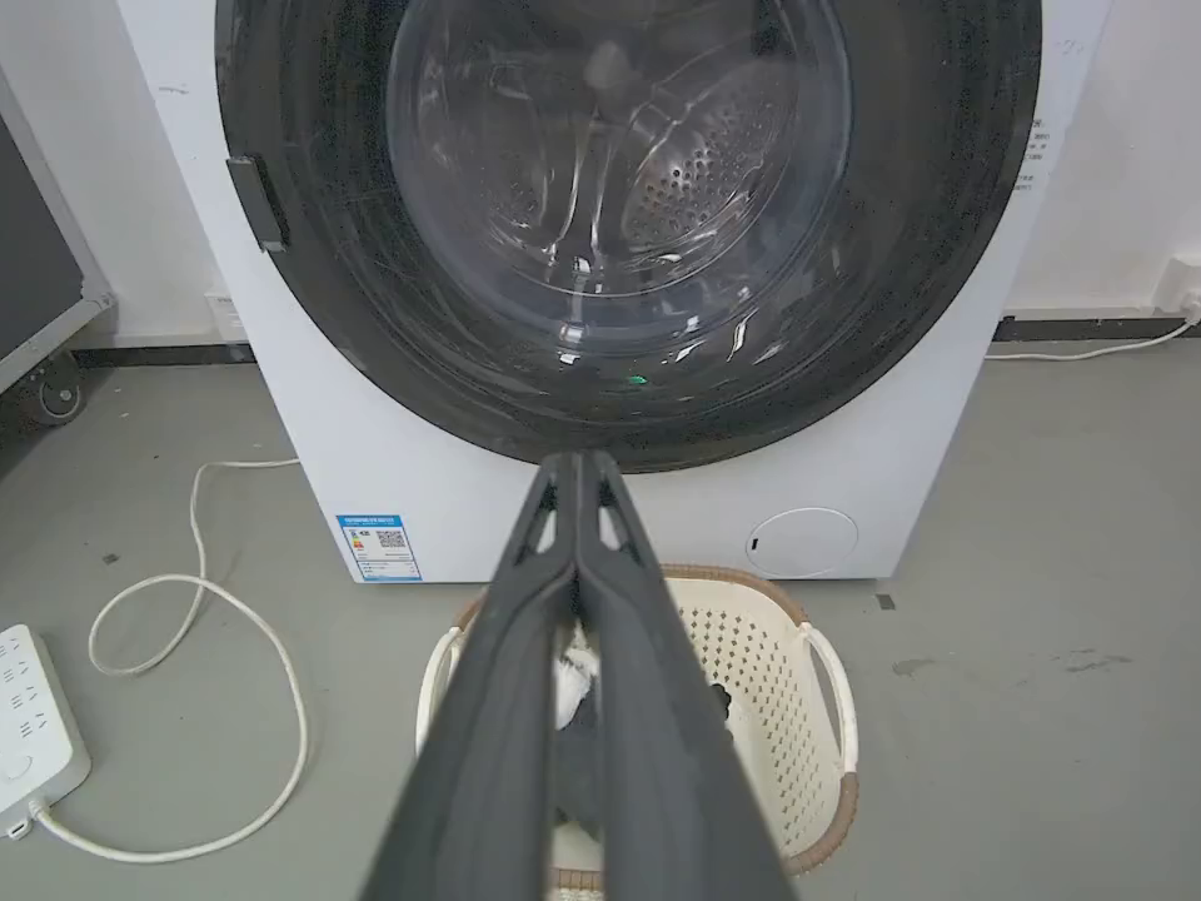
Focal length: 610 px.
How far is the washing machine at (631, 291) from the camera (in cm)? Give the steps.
Physical size ≈ 59.6 cm
Endpoints: (230, 291), (1007, 291)
Size in pixels = 1007 - 230 = 777 px
Depth = focal length * physical size / size in pixels = 610 * 59.6 / 777 = 46.8 cm
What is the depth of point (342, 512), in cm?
62.6
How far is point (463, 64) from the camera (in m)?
0.400
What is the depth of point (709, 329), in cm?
48.6
